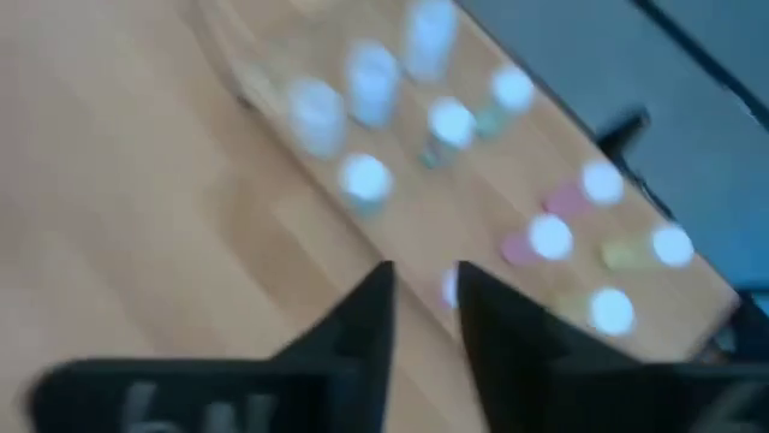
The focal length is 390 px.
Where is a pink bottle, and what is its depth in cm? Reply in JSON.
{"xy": [596, 190], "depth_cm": 25.2}
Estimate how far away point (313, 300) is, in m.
0.324
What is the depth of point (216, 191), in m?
0.334
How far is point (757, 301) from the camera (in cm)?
32.3
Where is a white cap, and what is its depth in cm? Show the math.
Location: (548, 230)
Edges: (550, 214), (550, 259)
Size in pixels = 259 - 214 = 45 px
Real size ~ 2.8 cm
Distance = focal length * real size / size in pixels = 390 * 2.8 / 45 = 24.3 cm
